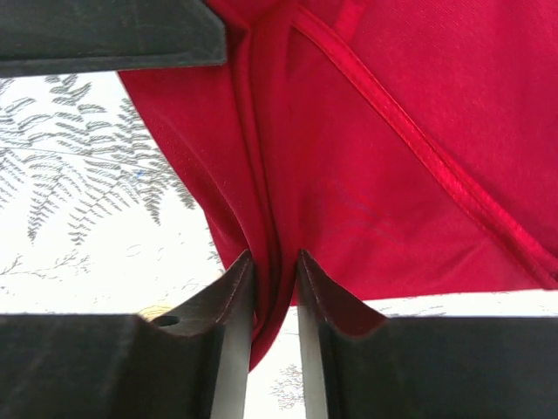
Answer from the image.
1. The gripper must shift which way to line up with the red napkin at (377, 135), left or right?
Right.
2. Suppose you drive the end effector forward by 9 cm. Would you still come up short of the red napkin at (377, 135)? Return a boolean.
False
